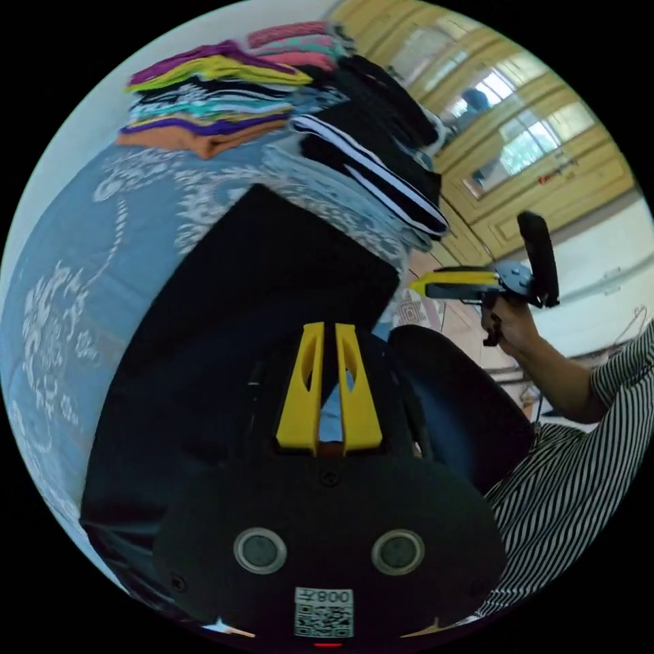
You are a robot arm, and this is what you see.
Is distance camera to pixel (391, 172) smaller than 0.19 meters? No.
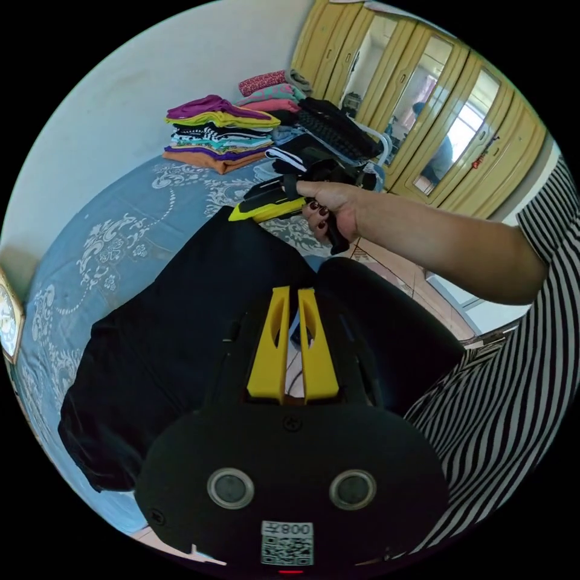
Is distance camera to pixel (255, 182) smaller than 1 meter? Yes.
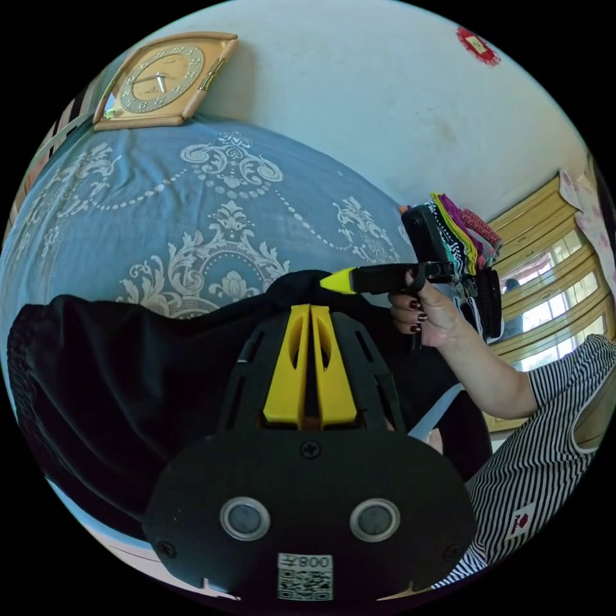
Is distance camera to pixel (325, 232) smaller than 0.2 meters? No.
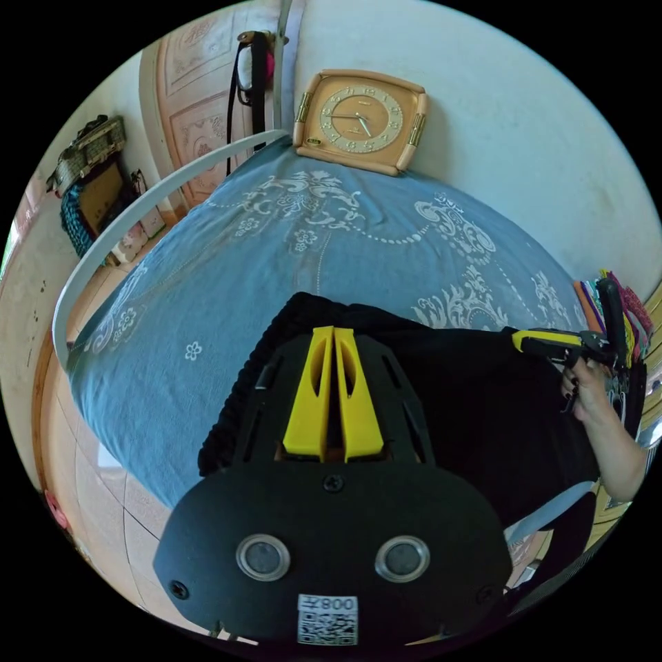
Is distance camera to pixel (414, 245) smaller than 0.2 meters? No.
